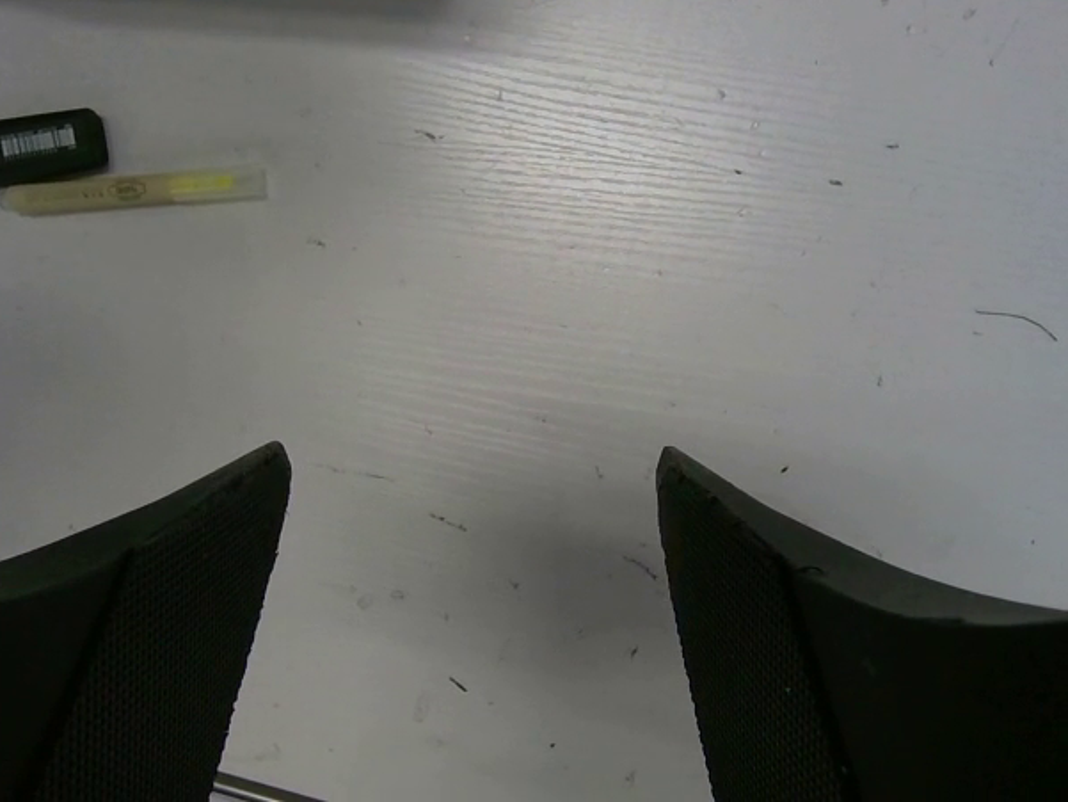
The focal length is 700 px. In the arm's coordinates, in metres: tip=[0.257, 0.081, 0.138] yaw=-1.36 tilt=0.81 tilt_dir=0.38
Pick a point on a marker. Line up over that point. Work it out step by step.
Marker: at (20, 148)
Going straight down, the gripper lands at: (539, 398)
Error right in the image ~ -0.214 m
Error up in the image ~ 0.100 m
Image right, in the arm's axes = (cos(yaw), sin(yaw)) = (cos(-1.36), sin(-1.36)) = (0.209, -0.978)
Image up, in the arm's axes = (-sin(yaw), cos(yaw)) = (0.978, 0.209)
Move = error right * image right + error up * image up = -0.214 * (0.209, -0.978) + 0.100 * (0.978, 0.209) = (0.053, 0.230) m
Target = tip + move = (0.257, 0.081) + (0.053, 0.230) = (0.310, 0.311) m
Distance to move = sqrt(0.053**2 + 0.230**2) = 0.236 m
Already lined up (within 0.02 m)? 0.236 >= 0.02, so no
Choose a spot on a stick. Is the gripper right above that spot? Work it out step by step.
Stick: at (135, 189)
Going straight down, the gripper lands at: (539, 398)
Error right in the image ~ -0.163 m
Error up in the image ~ 0.083 m
Image right, in the arm's axes = (cos(yaw), sin(yaw)) = (cos(-1.36), sin(-1.36)) = (0.209, -0.978)
Image up, in the arm's axes = (-sin(yaw), cos(yaw)) = (0.978, 0.209)
Move = error right * image right + error up * image up = -0.163 * (0.209, -0.978) + 0.083 * (0.978, 0.209) = (0.047, 0.177) m
Target = tip + move = (0.257, 0.081) + (0.047, 0.177) = (0.304, 0.258) m
Distance to move = sqrt(0.047**2 + 0.177**2) = 0.183 m
Lined up (within 0.02 m)? 0.183 >= 0.02, so no
